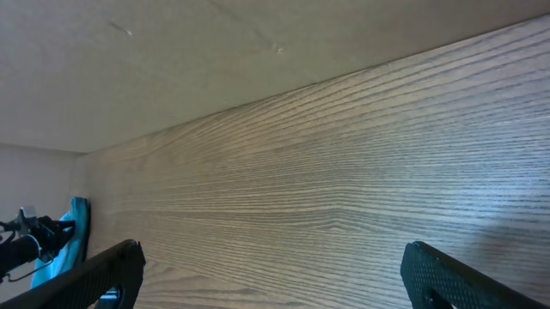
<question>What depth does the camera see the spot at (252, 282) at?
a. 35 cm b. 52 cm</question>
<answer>a</answer>
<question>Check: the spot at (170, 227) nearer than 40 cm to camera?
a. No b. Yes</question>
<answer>a</answer>
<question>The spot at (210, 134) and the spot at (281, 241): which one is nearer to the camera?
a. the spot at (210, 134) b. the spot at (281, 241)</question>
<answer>b</answer>
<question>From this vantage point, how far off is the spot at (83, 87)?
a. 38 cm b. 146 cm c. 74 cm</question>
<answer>a</answer>
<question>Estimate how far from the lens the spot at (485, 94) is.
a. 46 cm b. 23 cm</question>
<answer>b</answer>
